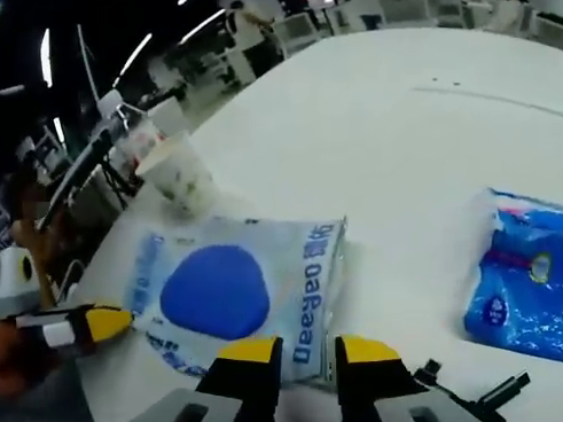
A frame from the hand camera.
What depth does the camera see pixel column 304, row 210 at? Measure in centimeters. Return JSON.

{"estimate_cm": 20}

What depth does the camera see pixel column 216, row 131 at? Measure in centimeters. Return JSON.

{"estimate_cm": 45}

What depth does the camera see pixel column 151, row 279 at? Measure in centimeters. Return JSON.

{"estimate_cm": 21}

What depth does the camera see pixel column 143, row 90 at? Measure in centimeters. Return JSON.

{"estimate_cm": 369}

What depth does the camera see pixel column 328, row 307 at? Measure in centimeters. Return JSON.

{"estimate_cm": 12}

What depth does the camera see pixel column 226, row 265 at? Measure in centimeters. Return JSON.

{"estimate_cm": 18}

